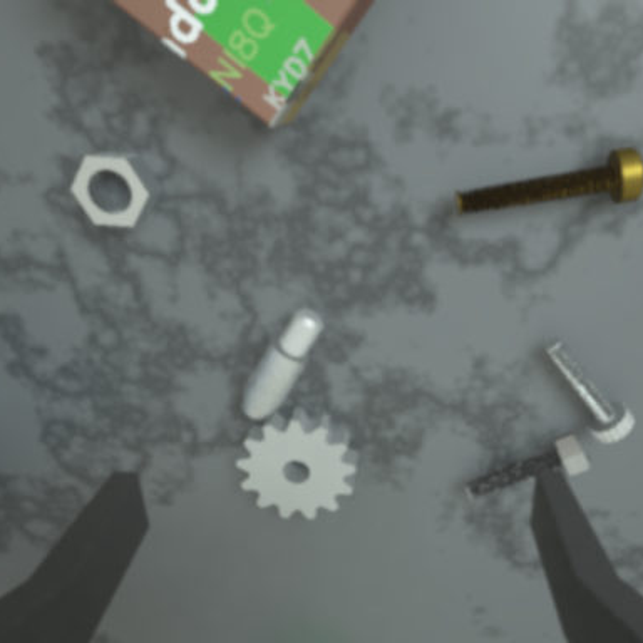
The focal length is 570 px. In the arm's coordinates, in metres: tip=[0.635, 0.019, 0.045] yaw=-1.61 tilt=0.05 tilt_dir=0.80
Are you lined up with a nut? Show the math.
Nut: at (99, 195)
Where the gripper would land: (368, 330)
Offset right in the image ≈ -0.078 m
Offset up in the image ≈ 0.045 m
Image right, in the arm's axes = (cos(yaw), sin(yaw)) = (cos(-1.61), sin(-1.61)) = (-0.039, -0.999)
Image up, in the arm's axes = (-sin(yaw), cos(yaw)) = (0.999, -0.039)
Move = offset right × image right + offset up × image up = -0.078 × (-0.039, -0.999) + 0.045 × (0.999, -0.039) = (0.048, 0.076) m
New position = tip + move = (0.635, 0.019) + (0.048, 0.076) = (0.683, 0.095) m
Length of the move = √(0.048² + 0.076²) = 0.090 m
Lined up (within 0.02 m)? 0.090 ≥ 0.02, so no
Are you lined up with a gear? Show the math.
Gear: at (290, 478)
Where the gripper would land: (368, 330)
Offset right in the image ≈ -0.028 m
Offset up in the image ≈ -0.054 m
Image right, in the arm's axes = (cos(yaw), sin(yaw)) = (cos(-1.61), sin(-1.61)) = (-0.039, -0.999)
Image up, in the arm's axes = (-sin(yaw), cos(yaw)) = (0.999, -0.039)
Move = offset right × image right + offset up × image up = -0.028 × (-0.039, -0.999) + (-0.054) × (0.999, -0.039) = (-0.053, 0.030) m
New position = tip + move = (0.635, 0.019) + (-0.053, 0.030) = (0.582, 0.049) m
Length of the move = √((-0.053)² + 0.030²) = 0.061 m
Lined up (within 0.02 m)? 0.061 ≥ 0.02, so no
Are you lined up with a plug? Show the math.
Plug: at (282, 365)
Where the gripper would land: (368, 330)
Offset right in the image ≈ -0.026 m
Offset up in the image ≈ -0.007 m
Image right, in the arm's axes = (cos(yaw), sin(yaw)) = (cos(-1.61), sin(-1.61)) = (-0.039, -0.999)
Image up, in the arm's axes = (-sin(yaw), cos(yaw)) = (0.999, -0.039)
Move = offset right × image right + offset up × image up = -0.026 × (-0.039, -0.999) + (-0.007) × (0.999, -0.039) = (-0.006, 0.026) m
New position = tip + move = (0.635, 0.019) + (-0.006, 0.026) = (0.629, 0.045) m
Length of the move = √((-0.006)² + 0.026²) = 0.027 m
Lined up (within 0.02 m)? 0.027 ≥ 0.02, so no
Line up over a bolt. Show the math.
Bolt: at (528, 468)
Where the gripper would land: (368, 330)
Offset right in the image ≈ 0.056 m
Offset up in the image ≈ -0.048 m
Image right, in the arm's axes = (cos(yaw), sin(yaw)) = (cos(-1.61), sin(-1.61)) = (-0.039, -0.999)
Image up, in the arm's axes = (-sin(yaw), cos(yaw)) = (0.999, -0.039)
Move = offset right × image right + offset up × image up = 0.056 × (-0.039, -0.999) + (-0.048) × (0.999, -0.039) = (-0.050, -0.054) m
New position = tip + move = (0.635, 0.019) + (-0.050, -0.054) = (0.585, -0.035) m
Length of the move = √((-0.050)² + (-0.054)²) = 0.074 m
Lined up before the move (within 0.02 m)? 0.074 ≥ 0.02, so no
